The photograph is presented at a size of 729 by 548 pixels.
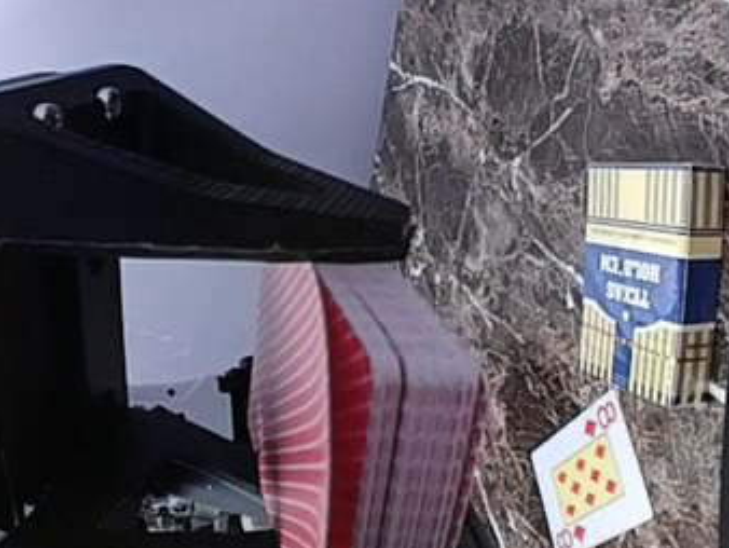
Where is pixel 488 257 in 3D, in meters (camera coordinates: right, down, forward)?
(0.075, -0.010, 0.441)

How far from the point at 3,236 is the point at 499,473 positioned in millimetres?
374

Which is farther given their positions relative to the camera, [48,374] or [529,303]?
[529,303]

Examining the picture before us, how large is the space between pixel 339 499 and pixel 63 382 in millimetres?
96

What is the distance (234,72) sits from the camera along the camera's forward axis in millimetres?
609

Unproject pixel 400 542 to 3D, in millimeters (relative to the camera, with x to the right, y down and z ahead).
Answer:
(5, 35, 93)

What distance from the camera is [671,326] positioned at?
10.17 inches

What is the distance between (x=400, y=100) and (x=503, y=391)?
260mm

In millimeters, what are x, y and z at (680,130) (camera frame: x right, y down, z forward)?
(127, -56, 275)

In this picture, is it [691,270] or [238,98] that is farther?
[238,98]

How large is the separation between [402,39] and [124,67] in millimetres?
448

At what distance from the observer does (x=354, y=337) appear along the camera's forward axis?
94 mm

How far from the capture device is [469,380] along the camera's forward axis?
8.6 cm

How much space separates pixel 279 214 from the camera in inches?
4.43

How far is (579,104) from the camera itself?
343 millimetres

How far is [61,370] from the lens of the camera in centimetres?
16.1

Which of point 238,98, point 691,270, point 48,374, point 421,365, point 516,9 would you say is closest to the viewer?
point 421,365

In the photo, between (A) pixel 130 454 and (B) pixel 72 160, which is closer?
(B) pixel 72 160

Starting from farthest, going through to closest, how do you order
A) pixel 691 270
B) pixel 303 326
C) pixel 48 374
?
pixel 691 270, pixel 48 374, pixel 303 326

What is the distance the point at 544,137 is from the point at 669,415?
0.525ft

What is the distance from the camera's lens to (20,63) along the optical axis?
1.813ft

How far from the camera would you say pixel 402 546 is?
9.3cm

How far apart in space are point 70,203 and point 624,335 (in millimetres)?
236
